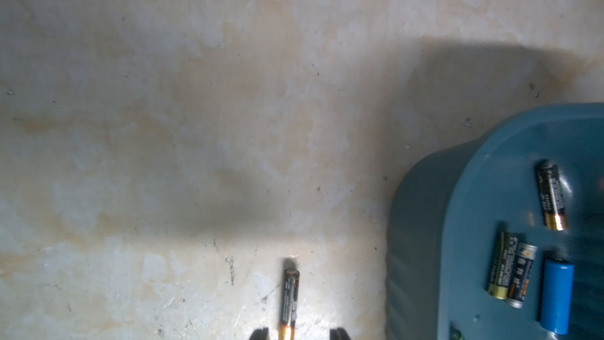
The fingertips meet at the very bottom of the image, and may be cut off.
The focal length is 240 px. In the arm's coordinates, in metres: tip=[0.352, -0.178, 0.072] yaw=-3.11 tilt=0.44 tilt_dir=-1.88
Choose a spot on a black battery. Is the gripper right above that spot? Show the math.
Black battery: pixel (289, 305)
Spot straight below the gripper: (293, 290)
Gap right in the picture ≈ -0.002 m
Gap up in the picture ≈ -0.009 m
Picture right, in the arm's axes = (cos(yaw), sin(yaw)) = (cos(-3.11), sin(-3.11)) = (-1.000, -0.032)
Picture up, in the arm's axes = (-sin(yaw), cos(yaw)) = (0.032, -1.000)
Move = gap right × picture right + gap up × picture up = -0.002 × (-1.000, -0.032) + (-0.009) × (0.032, -1.000) = (0.002, 0.009) m
New position = tip + move = (0.352, -0.178) + (0.002, 0.009) = (0.354, -0.169) m
Length of the move = √(0.002² + 0.009²) = 0.009 m
Lined up (within 0.02 m)? 0.009 < 0.02, so yes
